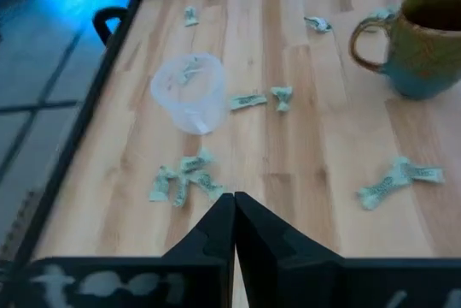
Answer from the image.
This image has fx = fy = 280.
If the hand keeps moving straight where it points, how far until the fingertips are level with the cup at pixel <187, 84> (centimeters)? 36.0
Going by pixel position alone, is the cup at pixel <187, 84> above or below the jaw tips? above
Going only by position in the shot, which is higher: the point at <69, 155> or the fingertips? the point at <69, 155>
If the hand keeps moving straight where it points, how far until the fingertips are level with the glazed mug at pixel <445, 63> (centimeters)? 22.5
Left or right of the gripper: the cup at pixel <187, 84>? left
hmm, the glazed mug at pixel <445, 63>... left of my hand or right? right
